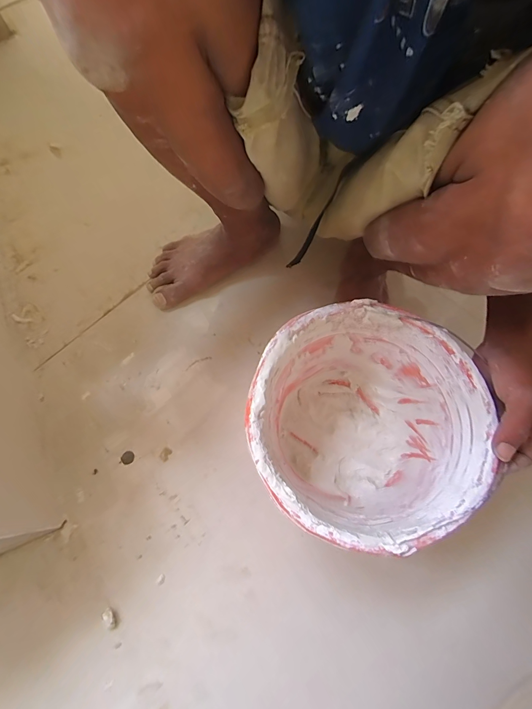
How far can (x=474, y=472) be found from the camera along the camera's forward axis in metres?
0.313

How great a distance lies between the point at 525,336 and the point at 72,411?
0.563 meters

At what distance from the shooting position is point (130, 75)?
0.204 m

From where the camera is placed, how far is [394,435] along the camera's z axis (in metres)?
0.449

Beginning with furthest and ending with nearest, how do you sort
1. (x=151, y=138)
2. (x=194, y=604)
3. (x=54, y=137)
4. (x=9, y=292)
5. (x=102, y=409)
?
(x=54, y=137), (x=9, y=292), (x=102, y=409), (x=194, y=604), (x=151, y=138)

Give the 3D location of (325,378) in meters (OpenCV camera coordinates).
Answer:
(0.088, 0.035, 0.485)

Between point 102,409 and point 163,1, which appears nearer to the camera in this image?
point 163,1

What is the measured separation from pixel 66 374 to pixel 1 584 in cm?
25.9

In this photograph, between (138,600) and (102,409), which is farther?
(102,409)

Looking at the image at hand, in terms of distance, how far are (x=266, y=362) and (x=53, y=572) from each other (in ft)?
1.194

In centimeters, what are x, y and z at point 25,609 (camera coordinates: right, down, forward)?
(-27.6, 29.2, 37.5)

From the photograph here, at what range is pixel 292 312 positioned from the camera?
1.716 ft

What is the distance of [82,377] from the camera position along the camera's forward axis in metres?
0.477

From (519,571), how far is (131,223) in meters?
0.859

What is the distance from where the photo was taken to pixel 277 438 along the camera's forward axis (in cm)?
43.5

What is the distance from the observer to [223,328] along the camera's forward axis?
1.691 feet

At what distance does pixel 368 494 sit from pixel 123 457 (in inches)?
12.67

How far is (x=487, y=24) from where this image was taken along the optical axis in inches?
6.60

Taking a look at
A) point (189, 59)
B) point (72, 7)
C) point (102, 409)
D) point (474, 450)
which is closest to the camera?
point (72, 7)

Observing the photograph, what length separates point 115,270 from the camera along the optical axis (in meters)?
0.540

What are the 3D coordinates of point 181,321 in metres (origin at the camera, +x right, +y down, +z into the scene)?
(-0.134, -0.052, 0.515)

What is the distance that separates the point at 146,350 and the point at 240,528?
28.4 centimetres

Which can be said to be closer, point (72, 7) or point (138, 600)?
point (72, 7)
